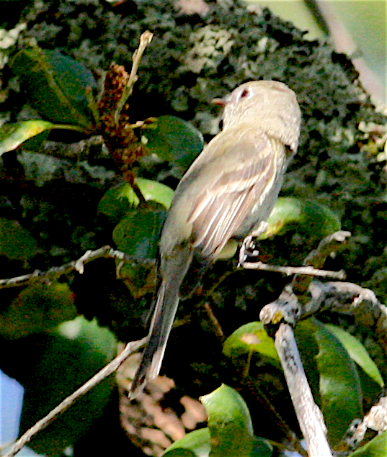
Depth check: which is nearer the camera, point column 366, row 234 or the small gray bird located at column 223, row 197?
small gray bird located at column 223, row 197
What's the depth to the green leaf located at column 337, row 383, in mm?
334
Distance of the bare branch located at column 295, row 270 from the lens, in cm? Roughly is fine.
32
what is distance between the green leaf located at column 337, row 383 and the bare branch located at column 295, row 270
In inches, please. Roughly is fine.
2
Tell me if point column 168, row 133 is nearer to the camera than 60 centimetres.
Yes
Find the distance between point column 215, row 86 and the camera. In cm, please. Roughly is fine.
43
